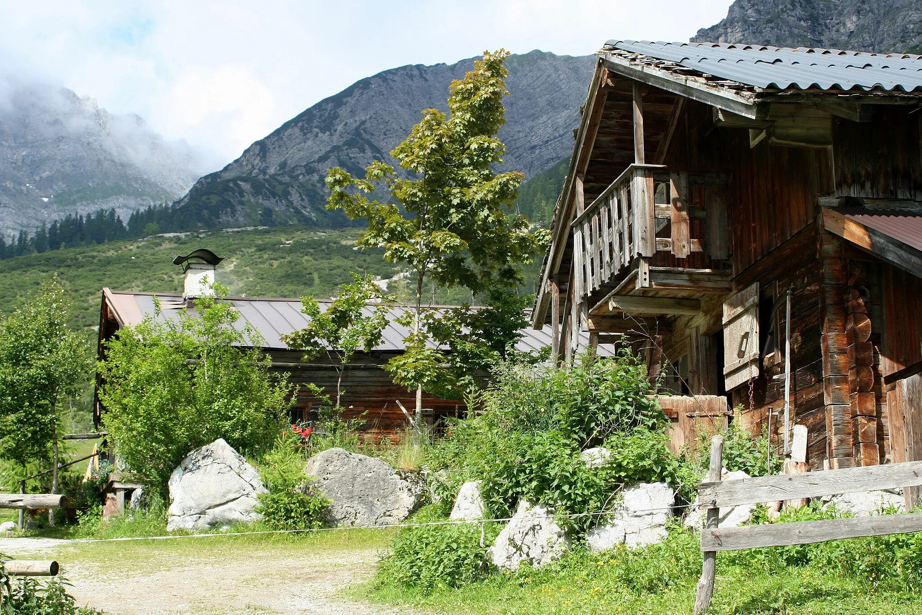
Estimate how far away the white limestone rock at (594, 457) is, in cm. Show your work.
Edge pixels: (581, 457), (610, 457)
Real size ≈ 35.8 cm
Size in the image = 610 − 581 = 29 px
Focal length ≈ 900 px
Depth = focal length × real size / size in the image = 900 × 35.8 / 29 = 1111.0 cm
